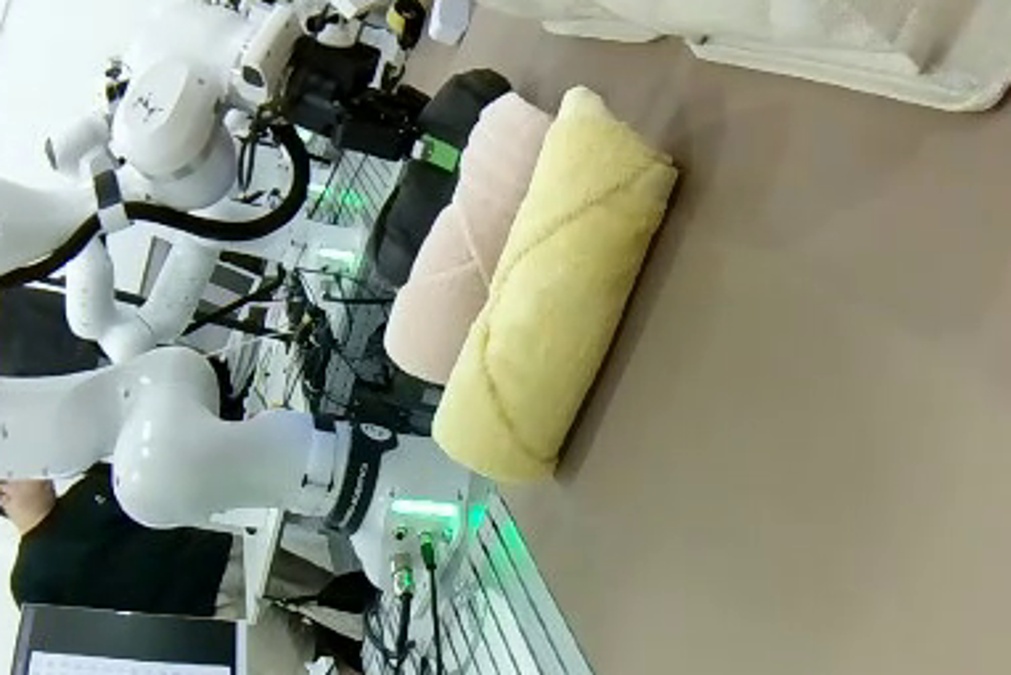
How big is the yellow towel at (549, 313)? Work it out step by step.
Actual size ≈ 21.8 cm
Endpoints: (485, 475), (626, 124)
Size in the image = √((626 − 485)² + (475 − 124)²) = 378 px
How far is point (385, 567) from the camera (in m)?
1.095
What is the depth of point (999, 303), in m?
0.311
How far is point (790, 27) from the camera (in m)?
0.341
